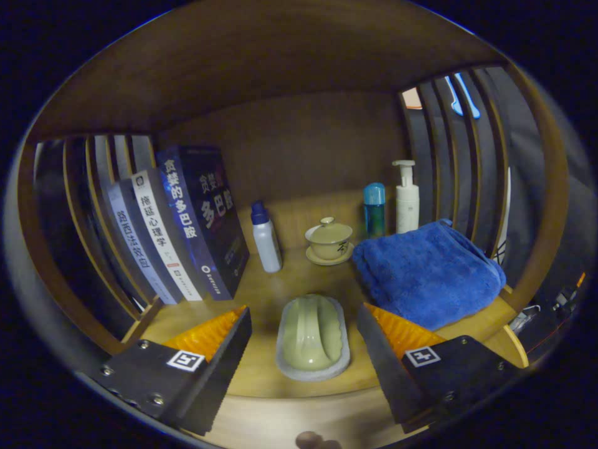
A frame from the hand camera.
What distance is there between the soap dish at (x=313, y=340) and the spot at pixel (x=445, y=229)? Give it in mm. About 269 millimetres apart.
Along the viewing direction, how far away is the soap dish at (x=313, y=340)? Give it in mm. I'd estimate 146 millimetres.
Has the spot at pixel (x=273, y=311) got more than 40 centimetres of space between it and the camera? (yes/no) No
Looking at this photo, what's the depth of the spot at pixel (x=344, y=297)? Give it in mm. Depth: 262 millimetres.
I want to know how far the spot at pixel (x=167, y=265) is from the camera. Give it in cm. It's 26.3 centimetres away.
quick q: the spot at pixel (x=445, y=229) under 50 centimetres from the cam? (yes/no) Yes
